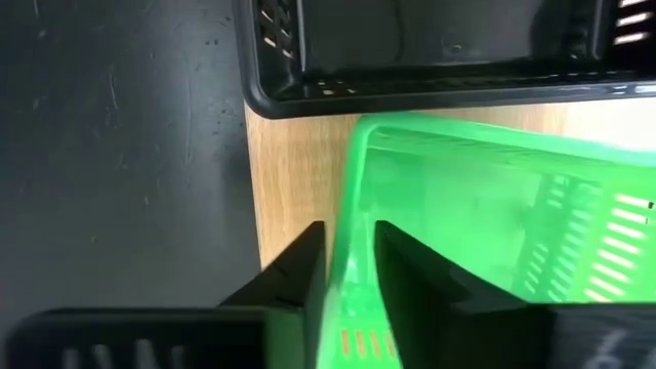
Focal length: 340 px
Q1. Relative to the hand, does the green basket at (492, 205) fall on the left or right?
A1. Right.

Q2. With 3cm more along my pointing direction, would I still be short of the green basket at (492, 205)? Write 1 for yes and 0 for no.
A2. 1

